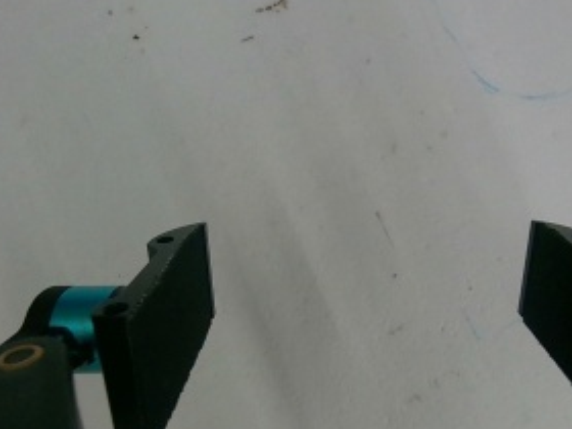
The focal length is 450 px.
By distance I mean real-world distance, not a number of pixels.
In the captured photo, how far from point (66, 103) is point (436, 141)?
143 millimetres

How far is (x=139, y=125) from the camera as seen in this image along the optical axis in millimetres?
172

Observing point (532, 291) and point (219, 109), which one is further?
point (219, 109)

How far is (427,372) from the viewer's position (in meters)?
0.171

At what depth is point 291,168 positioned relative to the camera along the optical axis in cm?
17.4

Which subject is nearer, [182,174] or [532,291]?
[532,291]

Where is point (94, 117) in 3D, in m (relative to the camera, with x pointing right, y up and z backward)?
(-0.071, 0.036, -0.172)

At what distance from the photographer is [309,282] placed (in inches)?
6.76

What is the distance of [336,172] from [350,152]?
1.0 cm

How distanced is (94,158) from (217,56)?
2.37 inches

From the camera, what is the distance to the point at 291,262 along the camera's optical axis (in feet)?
0.564

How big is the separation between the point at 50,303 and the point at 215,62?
0.123 metres

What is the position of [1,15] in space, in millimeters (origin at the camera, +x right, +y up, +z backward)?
(-105, 73, -173)

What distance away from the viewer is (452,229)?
0.176 meters

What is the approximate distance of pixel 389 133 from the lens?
177mm

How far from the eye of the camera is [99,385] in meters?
0.167

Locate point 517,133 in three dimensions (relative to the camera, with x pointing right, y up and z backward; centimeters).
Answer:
(9.7, 3.4, -18.0)

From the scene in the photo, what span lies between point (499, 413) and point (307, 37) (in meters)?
0.170

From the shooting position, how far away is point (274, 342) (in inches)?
6.67

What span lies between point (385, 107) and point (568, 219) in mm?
91

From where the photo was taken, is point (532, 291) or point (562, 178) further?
point (562, 178)
